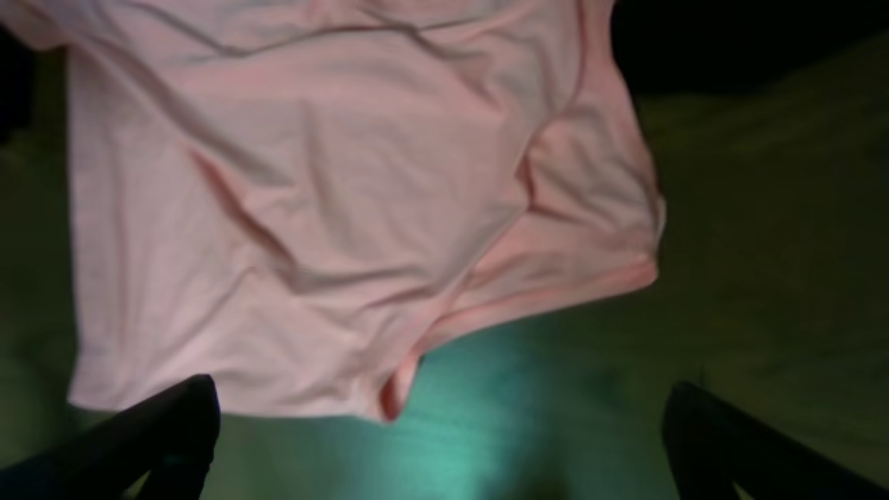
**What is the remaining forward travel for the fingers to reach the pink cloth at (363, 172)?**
approx. 34 centimetres

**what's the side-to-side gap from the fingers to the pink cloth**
7 centimetres left

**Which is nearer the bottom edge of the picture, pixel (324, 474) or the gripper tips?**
pixel (324, 474)

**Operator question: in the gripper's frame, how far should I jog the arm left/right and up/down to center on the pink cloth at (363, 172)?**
7 centimetres left / 4 centimetres down

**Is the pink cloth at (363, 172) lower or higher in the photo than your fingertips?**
higher

